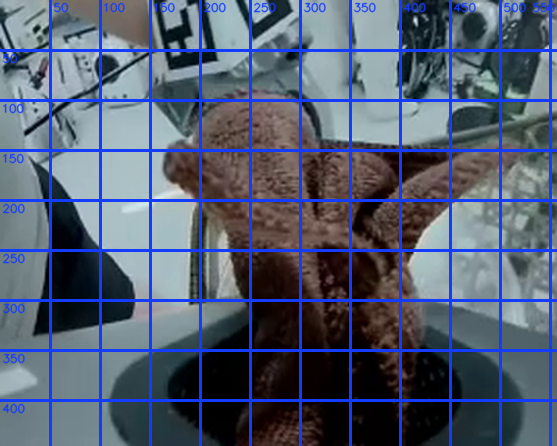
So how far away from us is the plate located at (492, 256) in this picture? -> The depth of the plate located at (492, 256) is 10 inches.
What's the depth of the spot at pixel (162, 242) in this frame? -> Looking through the camera, the spot at pixel (162, 242) is about 47 inches away.
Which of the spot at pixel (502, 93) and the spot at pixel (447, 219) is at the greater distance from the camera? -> Comparing the spot at pixel (502, 93) with the spot at pixel (447, 219), the object at greater depth is the spot at pixel (502, 93).
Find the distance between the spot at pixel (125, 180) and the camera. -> From where the picture was taken, the spot at pixel (125, 180) is about 56 inches away.
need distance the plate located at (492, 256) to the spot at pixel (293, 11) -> The direct distance between the plate located at (492, 256) and the spot at pixel (293, 11) works out to 11 inches.
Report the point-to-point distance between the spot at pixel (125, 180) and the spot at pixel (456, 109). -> In the real scene, the spot at pixel (125, 180) and the spot at pixel (456, 109) are separated by 68 inches, point to point.
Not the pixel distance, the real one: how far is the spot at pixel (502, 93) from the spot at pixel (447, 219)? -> A string stretched from the spot at pixel (502, 93) to the spot at pixel (447, 219) would measure 48 inches.
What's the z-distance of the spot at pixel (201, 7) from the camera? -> The spot at pixel (201, 7) is at a depth of 5 inches.
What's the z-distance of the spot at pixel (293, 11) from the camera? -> From the viewpoint of this photo, the spot at pixel (293, 11) is 7 inches away.
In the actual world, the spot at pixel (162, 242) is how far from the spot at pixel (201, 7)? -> Taking depth into account, the spot at pixel (162, 242) and the spot at pixel (201, 7) are 45 inches apart.
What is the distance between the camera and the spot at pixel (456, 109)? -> The scene depth at the spot at pixel (456, 109) is 55 inches.
